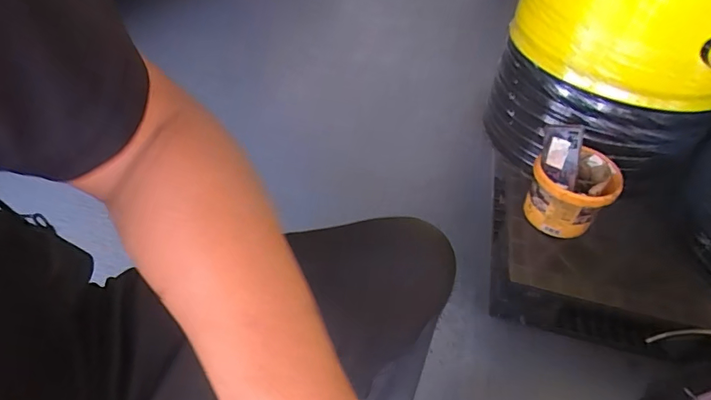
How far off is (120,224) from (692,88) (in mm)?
1129

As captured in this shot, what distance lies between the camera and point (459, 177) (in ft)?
5.261

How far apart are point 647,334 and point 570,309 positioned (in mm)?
153

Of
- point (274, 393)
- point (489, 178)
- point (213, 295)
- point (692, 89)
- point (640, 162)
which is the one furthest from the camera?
point (489, 178)

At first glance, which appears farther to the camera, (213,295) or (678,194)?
(678,194)

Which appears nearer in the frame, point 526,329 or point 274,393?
point 274,393

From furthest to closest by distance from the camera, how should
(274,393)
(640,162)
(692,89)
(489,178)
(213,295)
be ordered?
1. (489,178)
2. (640,162)
3. (692,89)
4. (213,295)
5. (274,393)

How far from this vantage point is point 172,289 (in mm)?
228

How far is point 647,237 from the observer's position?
1020 millimetres

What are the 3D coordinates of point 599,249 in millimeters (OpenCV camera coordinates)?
(579, 117, 1012)

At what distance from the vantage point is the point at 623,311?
36.76 inches

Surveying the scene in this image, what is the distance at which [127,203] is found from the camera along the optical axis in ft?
0.823

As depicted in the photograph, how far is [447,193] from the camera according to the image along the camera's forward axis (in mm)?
1652

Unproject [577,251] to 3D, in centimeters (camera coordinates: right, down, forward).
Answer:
(52.4, 12.1, 100.6)

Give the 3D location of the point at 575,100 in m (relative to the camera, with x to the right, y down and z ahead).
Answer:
(0.524, -0.236, 1.013)

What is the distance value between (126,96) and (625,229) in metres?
1.147

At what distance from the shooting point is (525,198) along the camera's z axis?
1.027 metres

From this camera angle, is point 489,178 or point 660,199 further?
point 489,178

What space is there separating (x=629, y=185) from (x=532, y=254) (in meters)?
0.364

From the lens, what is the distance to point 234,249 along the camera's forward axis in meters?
0.219

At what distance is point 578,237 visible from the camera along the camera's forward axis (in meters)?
1.017

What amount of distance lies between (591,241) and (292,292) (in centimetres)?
99.8

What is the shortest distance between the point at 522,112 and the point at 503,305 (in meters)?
0.493
